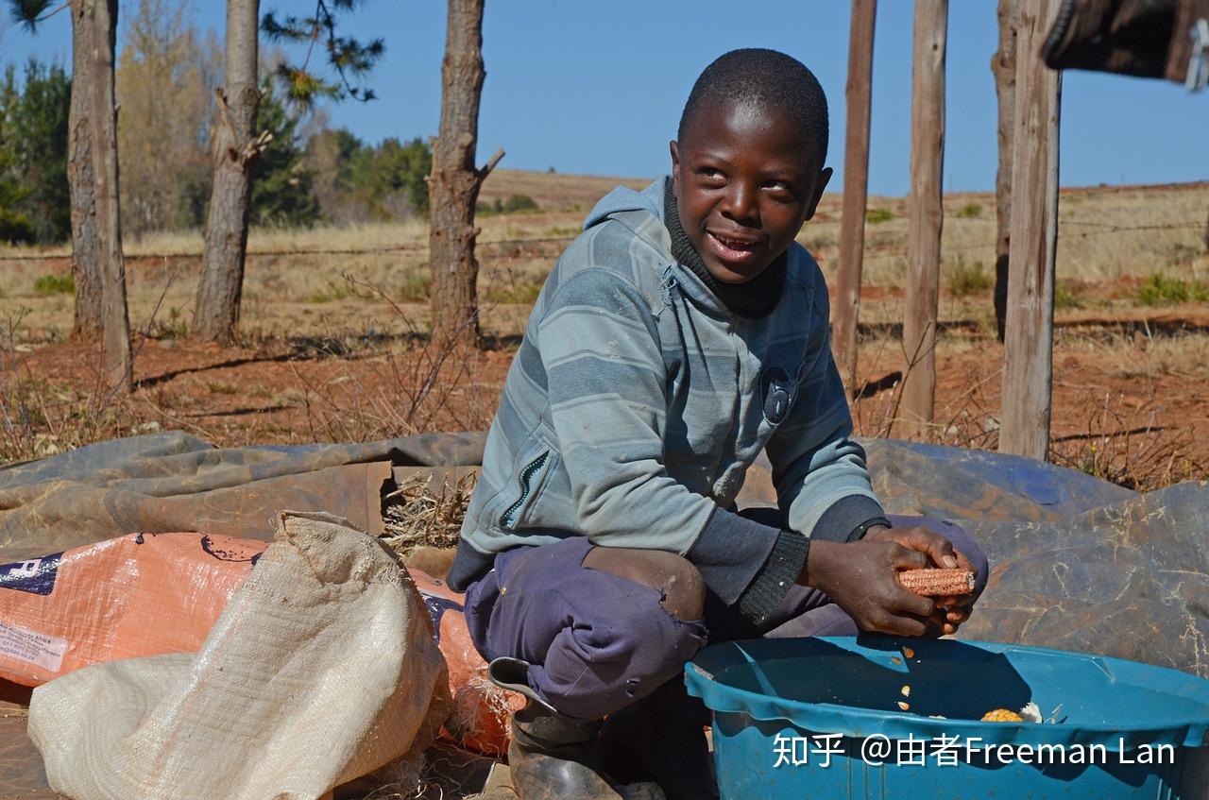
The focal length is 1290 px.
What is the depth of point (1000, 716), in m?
1.98
